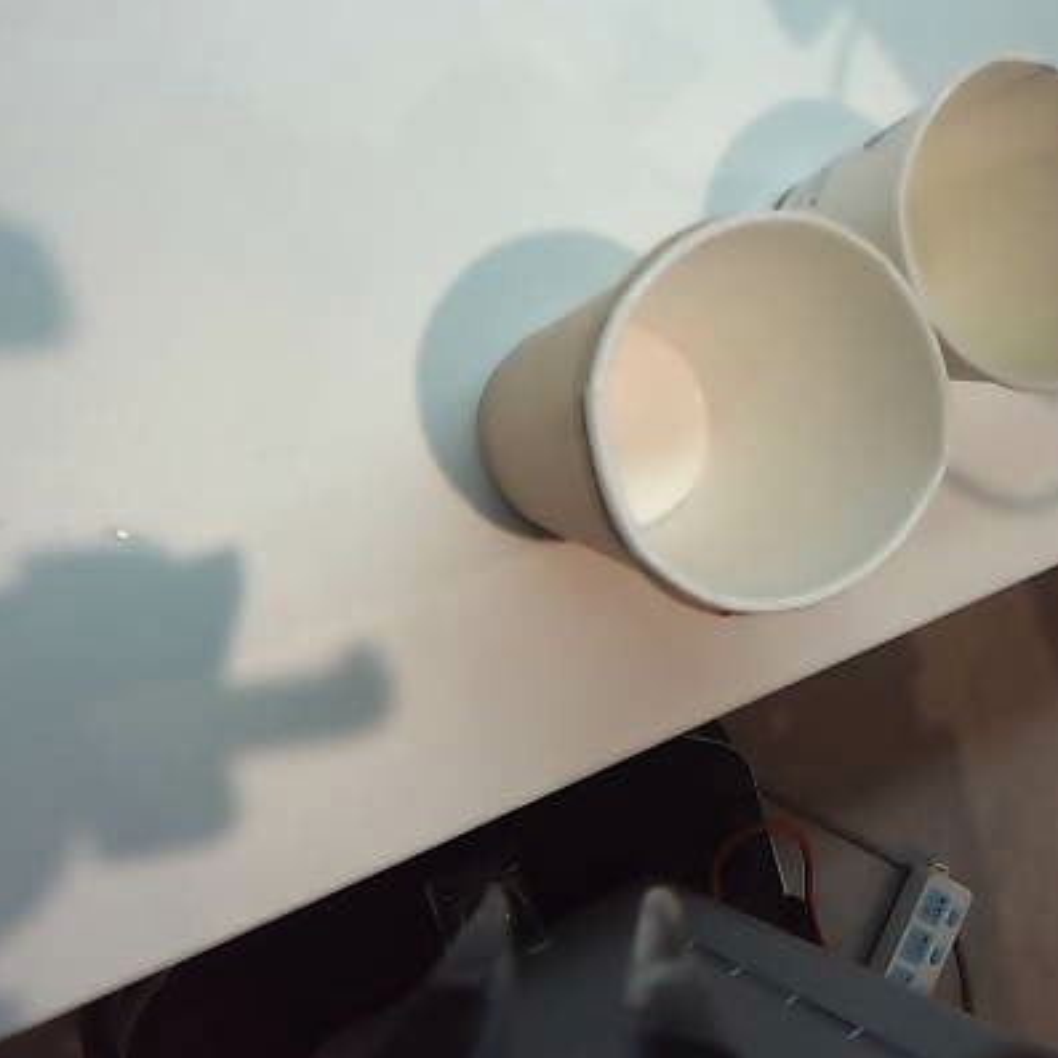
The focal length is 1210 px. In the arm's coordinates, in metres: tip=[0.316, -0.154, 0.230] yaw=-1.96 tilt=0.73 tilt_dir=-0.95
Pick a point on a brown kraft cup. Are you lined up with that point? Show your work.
Brown kraft cup: at (723, 422)
Going straight down, the gripper lands at: (268, 702)
Gap right in the image: about 0.101 m
Gap up in the image: about 0.070 m
Image right, in the arm's axes = (cos(yaw), sin(yaw)) = (cos(-1.96), sin(-1.96)) = (-0.379, -0.925)
Image up, in the arm's axes = (-sin(yaw), cos(yaw)) = (0.925, -0.379)
Move = gap right * image right + gap up * image up = 0.101 * (-0.379, -0.925) + 0.070 * (0.925, -0.379) = (0.026, -0.120) m
New position = tip + move = (0.316, -0.154) + (0.026, -0.120) = (0.342, -0.274) m
Length of the move = sqrt(0.026^2 + (-0.120)^2) = 0.123 m
Lined up (within 0.02 m)? 0.123 >= 0.02, so no
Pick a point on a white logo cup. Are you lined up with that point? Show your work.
White logo cup: at (1016, 219)
Going straight down, the gripper lands at: (268, 702)
Gap right in the image: about 0.167 m
Gap up in the image: about 0.123 m
Image right, in the arm's axes = (cos(yaw), sin(yaw)) = (cos(-1.96), sin(-1.96)) = (-0.379, -0.925)
Image up, in the arm's axes = (-sin(yaw), cos(yaw)) = (0.925, -0.379)
Move = gap right * image right + gap up * image up = 0.167 * (-0.379, -0.925) + 0.123 * (0.925, -0.379) = (0.050, -0.201) m
New position = tip + move = (0.316, -0.154) + (0.050, -0.201) = (0.366, -0.355) m
Length of the move = sqrt(0.050^2 + (-0.201)^2) = 0.207 m
Lined up (within 0.02 m)? 0.207 >= 0.02, so no
